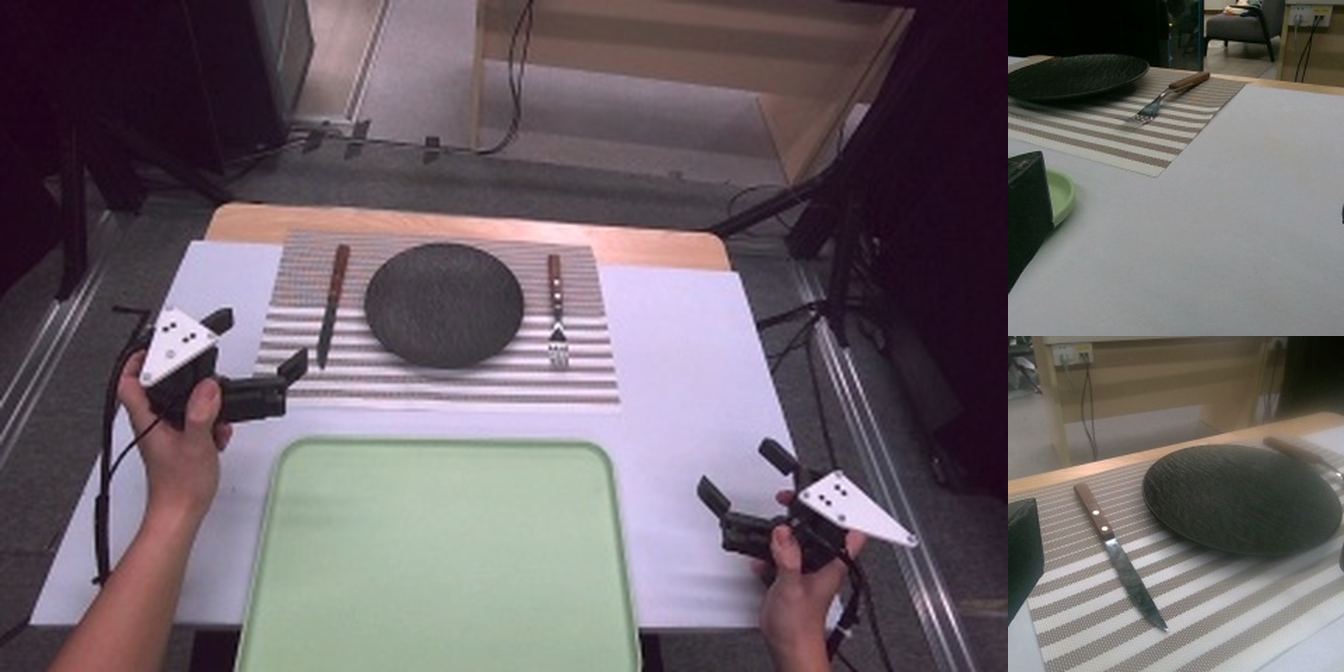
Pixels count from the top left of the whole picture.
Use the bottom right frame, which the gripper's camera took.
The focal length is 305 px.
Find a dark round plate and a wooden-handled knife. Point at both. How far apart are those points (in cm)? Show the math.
Dark round plate: pixel (1241, 497), depth ≈ 34.4 cm
Wooden-handled knife: pixel (1120, 553), depth ≈ 27.6 cm
Difference in the image plane ≈ 13.8 cm
Depth difference = 34.4 − 27.6 = 6.8 cm
Distance = √(difference in the image plane² + depth difference²) = √(13.8² + 6.8²) = 15.4 cm
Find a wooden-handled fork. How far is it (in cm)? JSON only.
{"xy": [1325, 465], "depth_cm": 41.8}
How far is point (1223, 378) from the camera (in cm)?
180.0
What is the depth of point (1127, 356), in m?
1.463
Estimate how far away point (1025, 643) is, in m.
0.208
